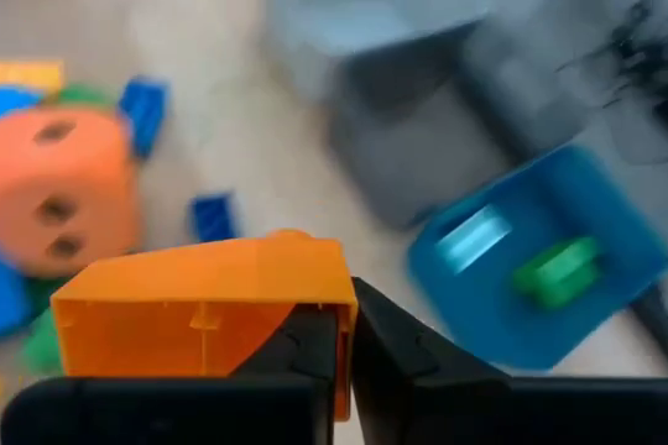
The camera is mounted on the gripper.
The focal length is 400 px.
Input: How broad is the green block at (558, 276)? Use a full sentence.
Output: Width-wise, the green block at (558, 276) comes in at 1.7 inches.
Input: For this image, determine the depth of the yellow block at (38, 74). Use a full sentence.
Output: The yellow block at (38, 74) is at a depth of 12.3 inches.
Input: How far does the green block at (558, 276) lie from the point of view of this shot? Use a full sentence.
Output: The z-distance from the camera to the green block at (558, 276) is 12.9 inches.
